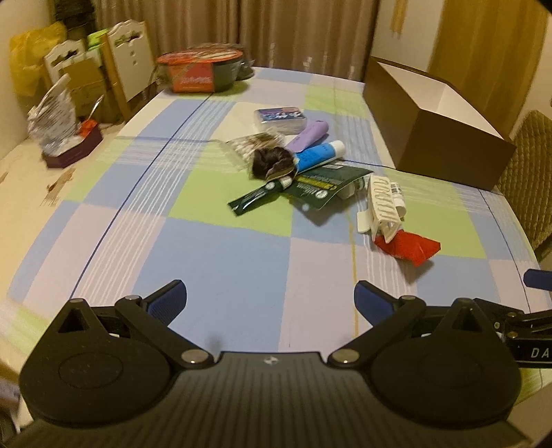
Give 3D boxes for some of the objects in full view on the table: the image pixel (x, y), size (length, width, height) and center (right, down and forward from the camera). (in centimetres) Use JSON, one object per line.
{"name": "white plastic clip", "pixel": [381, 214], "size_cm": [8.7, 3.1, 4.9], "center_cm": [11.6, -1.1, 28.2]}

